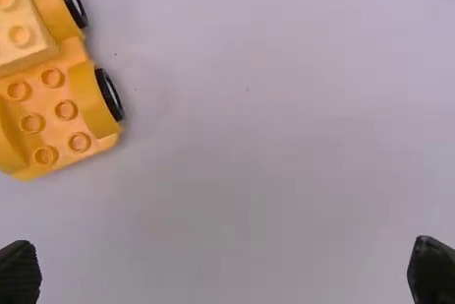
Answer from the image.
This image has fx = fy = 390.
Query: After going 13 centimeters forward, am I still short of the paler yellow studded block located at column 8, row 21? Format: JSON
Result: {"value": false}
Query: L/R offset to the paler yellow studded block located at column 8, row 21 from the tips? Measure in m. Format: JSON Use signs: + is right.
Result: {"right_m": -0.08}
